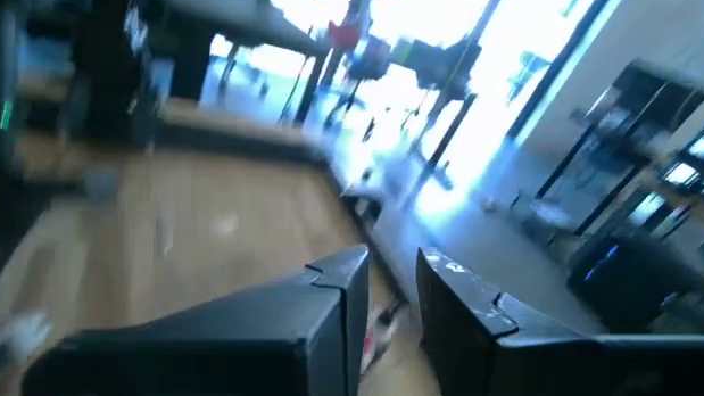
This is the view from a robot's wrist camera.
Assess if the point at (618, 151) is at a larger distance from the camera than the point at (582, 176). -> Nope
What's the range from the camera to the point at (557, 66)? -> About 13.4 ft from the camera.
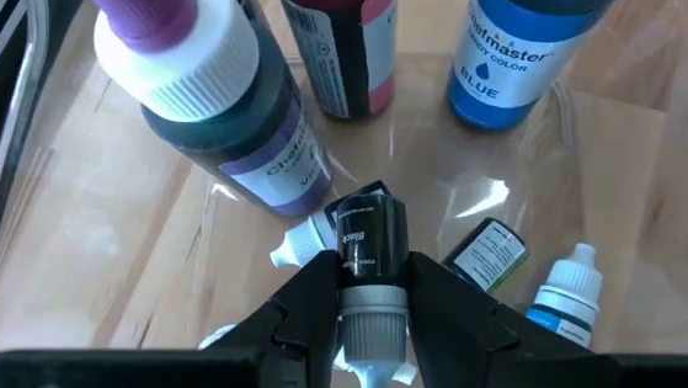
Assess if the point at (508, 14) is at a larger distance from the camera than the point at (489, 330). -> Yep
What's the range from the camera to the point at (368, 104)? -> About 0.5 ft from the camera.
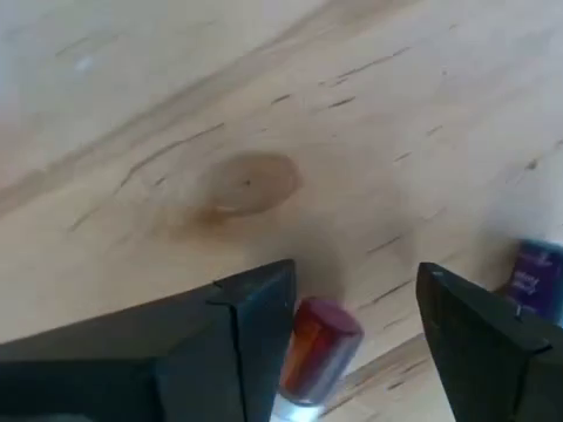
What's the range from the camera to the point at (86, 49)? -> About 0.3 ft from the camera.
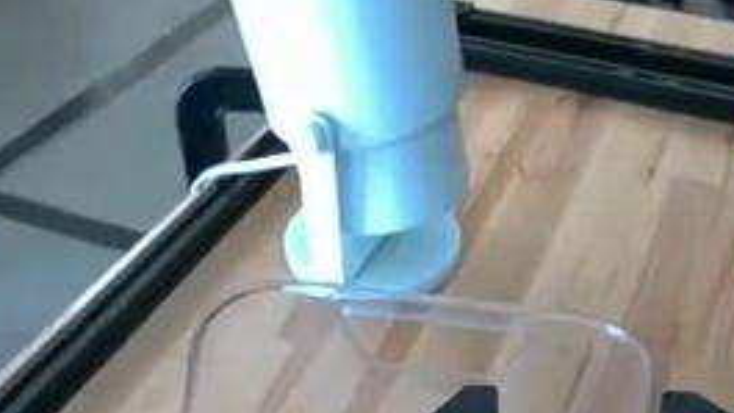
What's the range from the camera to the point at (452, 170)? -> About 1.6 ft from the camera.
